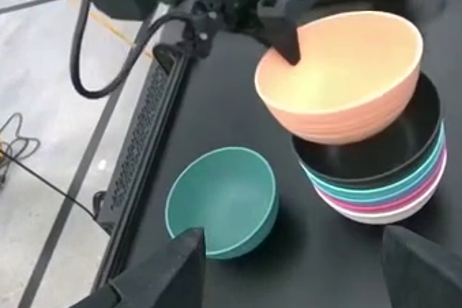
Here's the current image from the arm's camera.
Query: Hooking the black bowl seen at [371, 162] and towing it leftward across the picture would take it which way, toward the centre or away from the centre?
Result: toward the centre
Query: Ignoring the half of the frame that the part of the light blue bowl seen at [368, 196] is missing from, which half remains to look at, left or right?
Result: right
